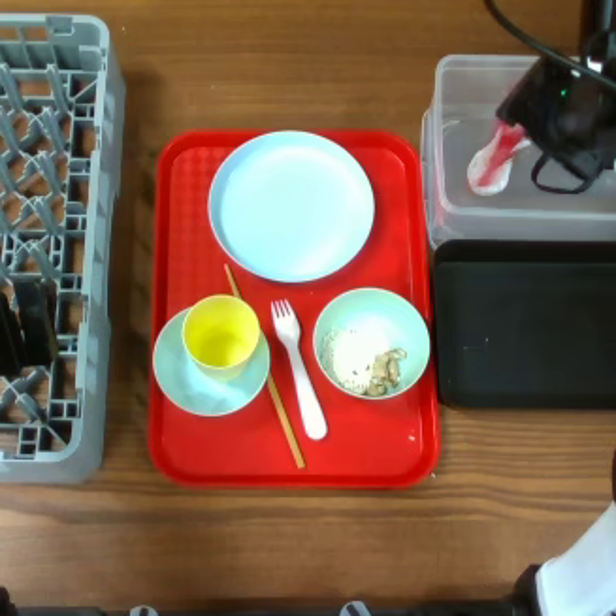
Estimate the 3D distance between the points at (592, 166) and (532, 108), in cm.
7.3
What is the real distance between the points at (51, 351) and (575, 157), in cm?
46.8
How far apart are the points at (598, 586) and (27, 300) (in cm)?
46.1
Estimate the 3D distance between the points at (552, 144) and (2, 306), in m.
0.475
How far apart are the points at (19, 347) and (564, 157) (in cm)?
48.1
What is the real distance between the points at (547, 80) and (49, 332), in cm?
46.1
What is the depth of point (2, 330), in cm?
64.3
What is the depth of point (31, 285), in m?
0.656
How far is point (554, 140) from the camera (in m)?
0.722
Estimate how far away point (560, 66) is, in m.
0.720
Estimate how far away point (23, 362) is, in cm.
65.9
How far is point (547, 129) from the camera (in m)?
0.720
